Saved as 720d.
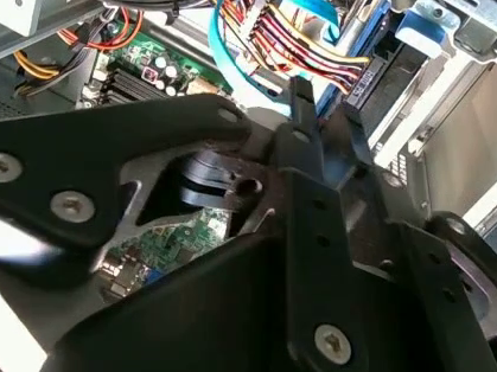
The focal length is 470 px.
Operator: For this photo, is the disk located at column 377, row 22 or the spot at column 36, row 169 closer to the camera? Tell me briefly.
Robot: Closer: the spot at column 36, row 169
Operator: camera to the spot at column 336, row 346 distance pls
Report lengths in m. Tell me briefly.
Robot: 0.066m from the camera.
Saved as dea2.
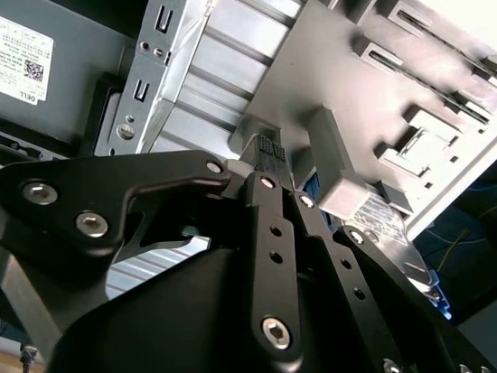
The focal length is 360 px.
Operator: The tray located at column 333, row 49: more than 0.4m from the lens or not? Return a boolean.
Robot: false
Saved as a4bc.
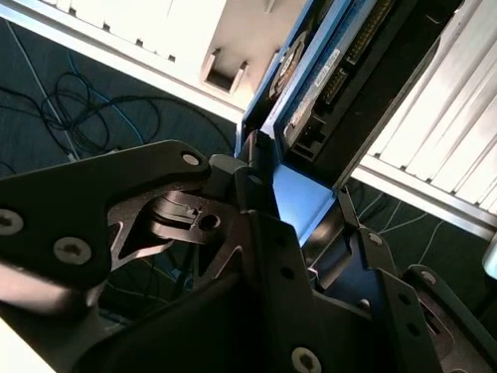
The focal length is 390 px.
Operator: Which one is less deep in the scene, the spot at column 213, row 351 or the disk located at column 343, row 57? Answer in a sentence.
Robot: The spot at column 213, row 351 is nearer.
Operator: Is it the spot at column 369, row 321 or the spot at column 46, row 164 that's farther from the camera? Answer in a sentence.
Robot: The spot at column 46, row 164 is further.
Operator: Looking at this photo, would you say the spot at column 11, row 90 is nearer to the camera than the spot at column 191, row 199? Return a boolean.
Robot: false
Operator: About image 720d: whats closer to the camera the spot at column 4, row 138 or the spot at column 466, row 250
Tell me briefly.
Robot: Closer: the spot at column 4, row 138
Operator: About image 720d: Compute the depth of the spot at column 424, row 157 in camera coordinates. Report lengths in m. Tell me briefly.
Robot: 0.339m, roughly.
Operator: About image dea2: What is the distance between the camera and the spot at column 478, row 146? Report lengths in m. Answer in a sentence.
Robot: That's 0.386m.
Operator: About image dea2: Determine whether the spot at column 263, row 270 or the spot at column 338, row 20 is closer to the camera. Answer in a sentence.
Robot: The spot at column 263, row 270 is closer to the camera.
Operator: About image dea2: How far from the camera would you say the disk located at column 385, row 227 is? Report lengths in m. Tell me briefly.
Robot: Somewhere near 0.337m.
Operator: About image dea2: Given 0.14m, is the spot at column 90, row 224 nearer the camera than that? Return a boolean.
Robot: true
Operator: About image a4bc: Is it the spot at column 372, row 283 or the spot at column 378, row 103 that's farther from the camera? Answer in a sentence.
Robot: That would be the spot at column 378, row 103.
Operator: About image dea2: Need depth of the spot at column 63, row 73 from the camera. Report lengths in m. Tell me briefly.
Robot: About 0.193m.
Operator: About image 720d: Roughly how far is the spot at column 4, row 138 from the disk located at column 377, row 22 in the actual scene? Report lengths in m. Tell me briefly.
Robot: Roughly 0.136m.
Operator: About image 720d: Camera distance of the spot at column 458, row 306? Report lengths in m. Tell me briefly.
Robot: Close to 0.082m.
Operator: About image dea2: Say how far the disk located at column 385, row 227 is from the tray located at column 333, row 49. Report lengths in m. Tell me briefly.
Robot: 0.172m or so.
